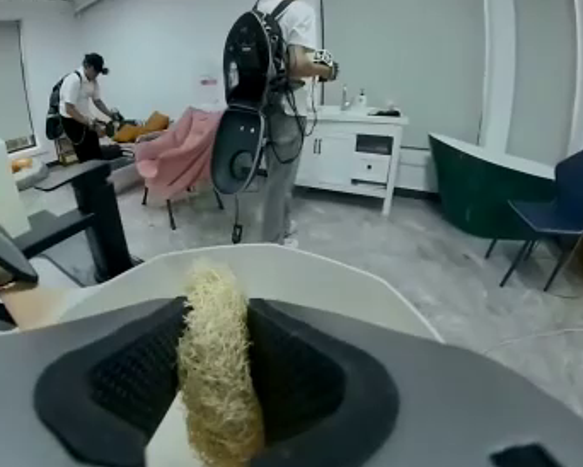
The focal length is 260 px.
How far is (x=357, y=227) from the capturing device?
2.097 m

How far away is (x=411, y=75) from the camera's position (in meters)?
2.164

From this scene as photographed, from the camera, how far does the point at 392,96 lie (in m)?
2.297

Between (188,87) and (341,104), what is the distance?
1886 millimetres

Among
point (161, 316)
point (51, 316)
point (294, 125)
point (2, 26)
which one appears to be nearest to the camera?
point (161, 316)

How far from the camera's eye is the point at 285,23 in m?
0.905

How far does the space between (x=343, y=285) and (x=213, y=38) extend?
316.8 cm

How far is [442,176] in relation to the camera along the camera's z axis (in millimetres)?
2039

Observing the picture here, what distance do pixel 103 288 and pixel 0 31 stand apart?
518.2 centimetres

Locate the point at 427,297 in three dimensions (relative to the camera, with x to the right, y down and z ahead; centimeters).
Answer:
(76.5, 37.2, 147.6)

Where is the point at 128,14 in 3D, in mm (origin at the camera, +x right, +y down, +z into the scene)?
(-2146, -3044, 2280)

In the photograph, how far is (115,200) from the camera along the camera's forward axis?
29.3 centimetres

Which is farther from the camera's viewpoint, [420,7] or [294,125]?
[420,7]

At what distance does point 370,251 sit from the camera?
6.070ft

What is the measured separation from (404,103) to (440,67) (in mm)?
486

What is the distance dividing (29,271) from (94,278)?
0.191m

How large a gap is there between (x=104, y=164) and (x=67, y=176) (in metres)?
0.054

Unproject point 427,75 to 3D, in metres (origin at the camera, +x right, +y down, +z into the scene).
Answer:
(1.362, -1.385, 2.127)

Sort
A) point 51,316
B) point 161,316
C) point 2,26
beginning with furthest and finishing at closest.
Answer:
point 2,26 → point 51,316 → point 161,316

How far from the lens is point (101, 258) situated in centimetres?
30.7

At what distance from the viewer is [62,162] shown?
3124 mm

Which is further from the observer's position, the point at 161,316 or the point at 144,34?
the point at 144,34

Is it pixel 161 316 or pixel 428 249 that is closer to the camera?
pixel 161 316
